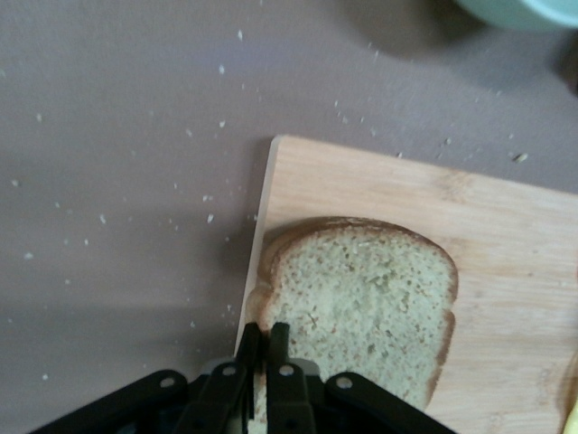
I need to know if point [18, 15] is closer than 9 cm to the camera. no
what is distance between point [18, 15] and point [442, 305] 0.222 m
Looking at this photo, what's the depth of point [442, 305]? 0.173 m
